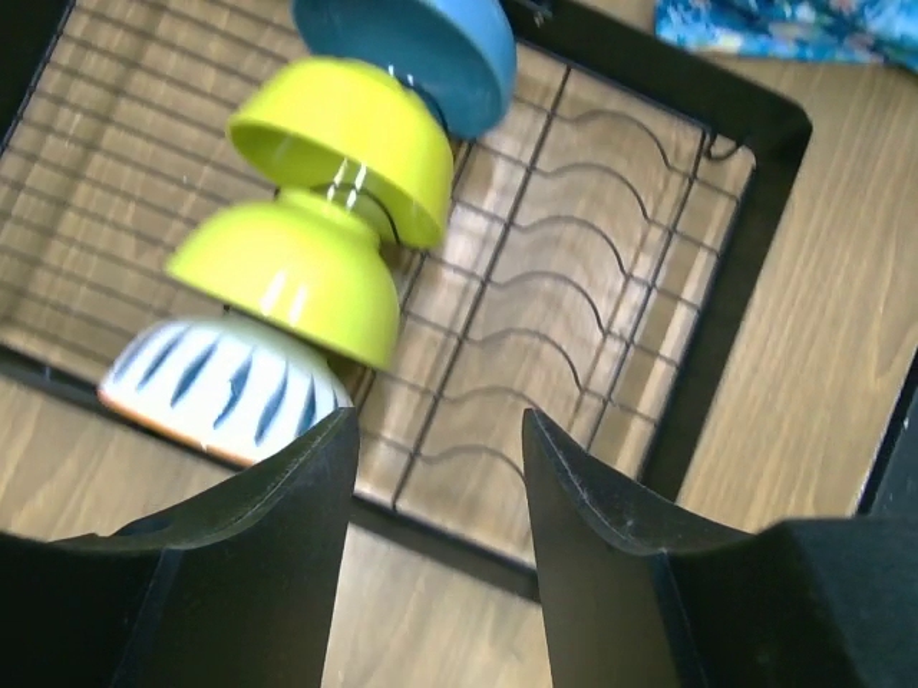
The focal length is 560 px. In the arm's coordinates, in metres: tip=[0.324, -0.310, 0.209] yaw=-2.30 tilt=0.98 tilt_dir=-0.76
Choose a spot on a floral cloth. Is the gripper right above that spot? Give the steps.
Floral cloth: at (792, 29)
Going straight down, the gripper lands at: (438, 414)
Offset right in the picture ≈ 0.217 m
Offset up in the picture ≈ 0.236 m
Picture right, in the arm's axes = (cos(yaw), sin(yaw)) = (cos(-2.30), sin(-2.30)) = (-0.666, -0.746)
Picture up, in the arm's axes = (-sin(yaw), cos(yaw)) = (0.746, -0.666)
Move = offset right · picture right + offset up · picture up = 0.217 · (-0.666, -0.746) + 0.236 · (0.746, -0.666) = (0.032, -0.319) m
New position = tip + move = (0.324, -0.310) + (0.032, -0.319) = (0.356, -0.629) m
Length of the move = √(0.032² + (-0.319)²) = 0.321 m
Lined up (within 0.02 m)? 0.321 ≥ 0.02, so no
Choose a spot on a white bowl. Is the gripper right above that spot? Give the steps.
White bowl: at (231, 386)
Going straight down, the gripper lands at: (438, 414)
Offset right in the picture ≈ -0.079 m
Offset up in the picture ≈ 0.012 m
Picture right, in the arm's axes = (cos(yaw), sin(yaw)) = (cos(-2.30), sin(-2.30)) = (-0.666, -0.746)
Picture up, in the arm's axes = (-sin(yaw), cos(yaw)) = (0.746, -0.666)
Move = offset right · picture right + offset up · picture up = -0.079 · (-0.666, -0.746) + 0.012 · (0.746, -0.666) = (0.062, 0.051) m
New position = tip + move = (0.324, -0.310) + (0.062, 0.051) = (0.386, -0.259) m
Length of the move = √(0.062² + 0.051²) = 0.080 m
Lined up (within 0.02 m)? 0.080 ≥ 0.02, so no
